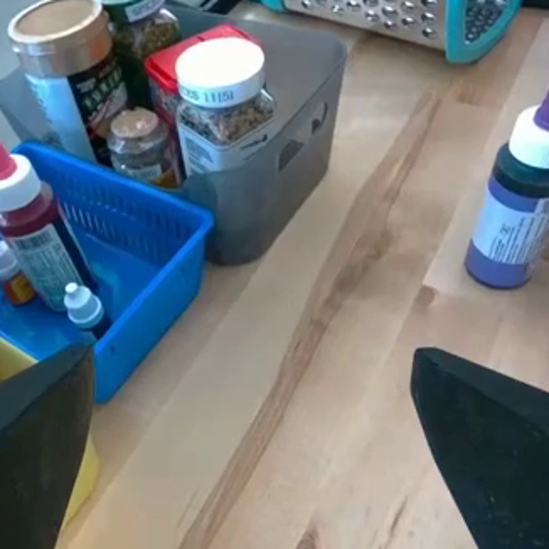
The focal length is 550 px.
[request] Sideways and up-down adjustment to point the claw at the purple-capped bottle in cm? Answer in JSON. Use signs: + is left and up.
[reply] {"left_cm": -12.9, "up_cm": 1.8}
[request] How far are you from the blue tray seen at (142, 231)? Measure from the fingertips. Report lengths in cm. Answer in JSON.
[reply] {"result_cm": 22.6}
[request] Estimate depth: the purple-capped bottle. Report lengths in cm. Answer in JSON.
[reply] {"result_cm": 23.0}
